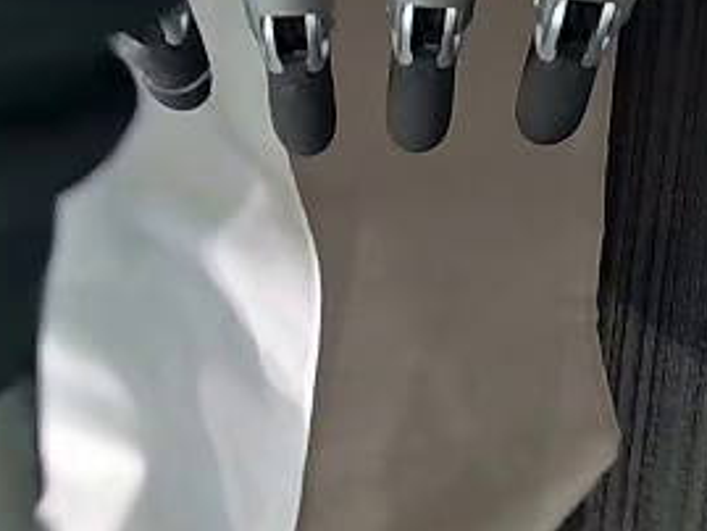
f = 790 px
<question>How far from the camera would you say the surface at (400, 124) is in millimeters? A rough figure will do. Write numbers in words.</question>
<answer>One hundred seventy-eight millimetres.</answer>
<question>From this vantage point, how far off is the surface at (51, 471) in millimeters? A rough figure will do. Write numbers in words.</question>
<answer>Two hundred thirteen millimetres.</answer>
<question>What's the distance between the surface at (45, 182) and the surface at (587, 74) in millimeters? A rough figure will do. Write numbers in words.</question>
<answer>One hundred fifteen millimetres.</answer>
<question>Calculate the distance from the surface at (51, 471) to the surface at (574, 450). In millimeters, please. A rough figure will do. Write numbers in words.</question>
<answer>Three hundred nineteen millimetres.</answer>
